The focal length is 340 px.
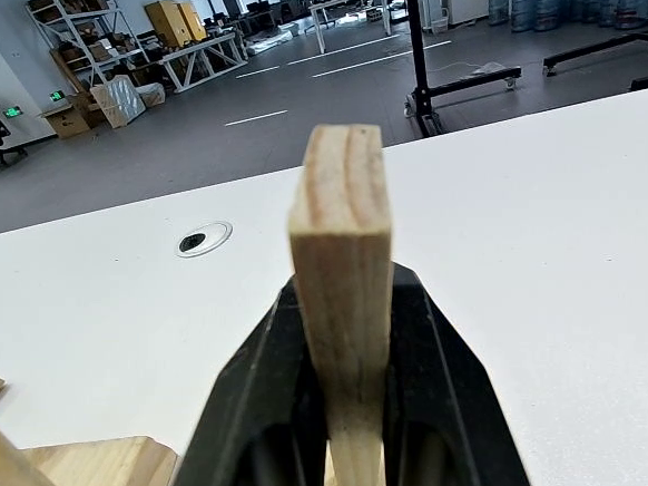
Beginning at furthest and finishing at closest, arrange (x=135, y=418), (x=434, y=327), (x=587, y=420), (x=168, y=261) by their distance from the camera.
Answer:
(x=168, y=261) → (x=135, y=418) → (x=587, y=420) → (x=434, y=327)

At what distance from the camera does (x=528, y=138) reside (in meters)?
0.336

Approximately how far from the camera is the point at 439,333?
6.2 cm

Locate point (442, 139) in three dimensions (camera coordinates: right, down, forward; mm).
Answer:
(135, -117, 383)

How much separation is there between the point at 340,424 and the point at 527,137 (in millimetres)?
368

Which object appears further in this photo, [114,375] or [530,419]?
[114,375]

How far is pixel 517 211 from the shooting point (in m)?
0.260

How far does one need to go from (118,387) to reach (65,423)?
0.036m

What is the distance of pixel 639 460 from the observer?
0.127 metres

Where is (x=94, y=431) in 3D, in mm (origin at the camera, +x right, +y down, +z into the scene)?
(-143, 117, 214)

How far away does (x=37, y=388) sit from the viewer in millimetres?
258

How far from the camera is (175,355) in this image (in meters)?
0.246

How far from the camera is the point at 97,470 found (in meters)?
0.162

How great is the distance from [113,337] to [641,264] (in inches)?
14.84

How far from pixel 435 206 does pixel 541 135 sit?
149mm

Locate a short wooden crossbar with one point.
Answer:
(340, 212)

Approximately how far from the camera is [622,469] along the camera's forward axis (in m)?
0.127

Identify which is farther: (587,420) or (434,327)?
(587,420)
